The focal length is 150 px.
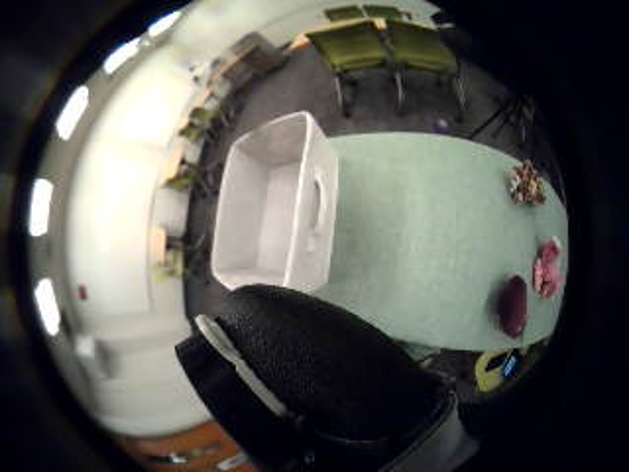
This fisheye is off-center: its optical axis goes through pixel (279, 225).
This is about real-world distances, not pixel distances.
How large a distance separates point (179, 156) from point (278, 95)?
64.59 inches

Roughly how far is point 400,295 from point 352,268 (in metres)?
0.119

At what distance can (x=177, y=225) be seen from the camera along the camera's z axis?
2502 mm

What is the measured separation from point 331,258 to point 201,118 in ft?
9.978

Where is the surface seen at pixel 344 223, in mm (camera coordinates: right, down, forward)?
(151, -6, 335)

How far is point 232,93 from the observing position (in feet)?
8.962

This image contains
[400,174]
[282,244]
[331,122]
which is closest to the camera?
[400,174]

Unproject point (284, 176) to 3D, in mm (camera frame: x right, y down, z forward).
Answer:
(13, -148, 438)

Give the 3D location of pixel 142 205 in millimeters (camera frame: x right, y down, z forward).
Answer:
(-2335, -349, 2017)

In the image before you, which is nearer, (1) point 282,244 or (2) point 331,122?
(1) point 282,244

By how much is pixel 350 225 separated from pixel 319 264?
0.118m

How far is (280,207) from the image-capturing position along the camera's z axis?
43.4 cm

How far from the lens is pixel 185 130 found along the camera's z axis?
7.362 feet

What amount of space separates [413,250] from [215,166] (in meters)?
2.643

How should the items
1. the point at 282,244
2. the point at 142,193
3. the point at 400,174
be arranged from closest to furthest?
the point at 400,174, the point at 282,244, the point at 142,193

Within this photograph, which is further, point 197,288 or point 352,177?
point 197,288

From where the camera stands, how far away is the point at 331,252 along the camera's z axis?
34.0 centimetres

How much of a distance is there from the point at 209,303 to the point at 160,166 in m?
2.501

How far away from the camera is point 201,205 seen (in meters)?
2.370

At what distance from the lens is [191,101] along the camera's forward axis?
2323 mm

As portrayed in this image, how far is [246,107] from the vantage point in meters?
2.198

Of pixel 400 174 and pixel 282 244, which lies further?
pixel 282 244

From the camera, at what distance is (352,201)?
12.98 inches
